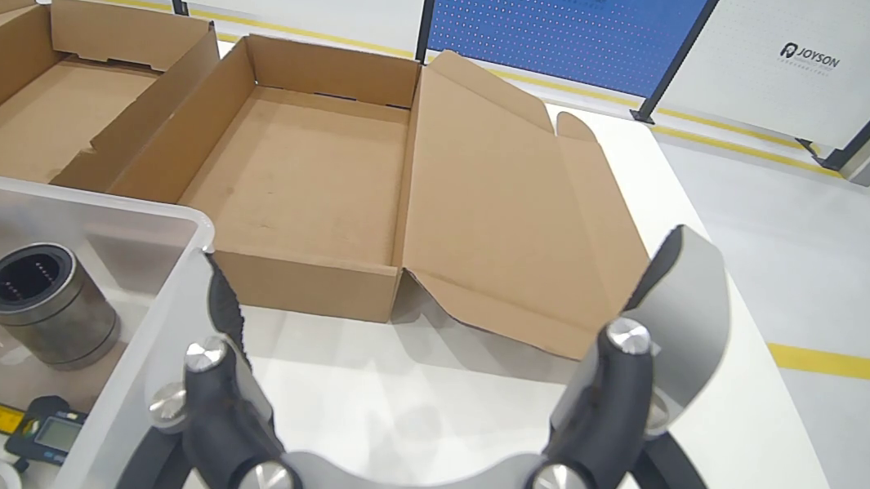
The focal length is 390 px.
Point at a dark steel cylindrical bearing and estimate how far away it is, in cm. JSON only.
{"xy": [46, 294], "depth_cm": 20.5}
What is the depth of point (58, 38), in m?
0.450
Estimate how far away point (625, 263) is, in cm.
39.0
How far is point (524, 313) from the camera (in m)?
0.287
